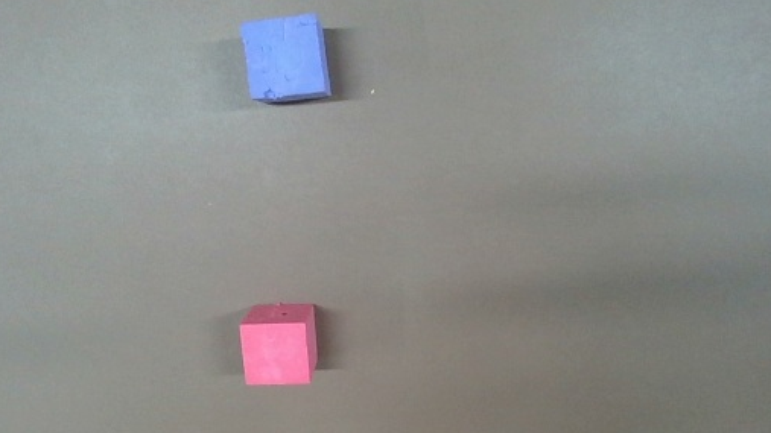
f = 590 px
For the red-pink cube seen at (279, 348), is its width over 1.1 inches?
yes
Give me the width of the purple-blue cube seen at (283, 47), please.
~2.4 inches
Looking at this photo, what's the depth of the purple-blue cube seen at (283, 47)?
~18.3 inches
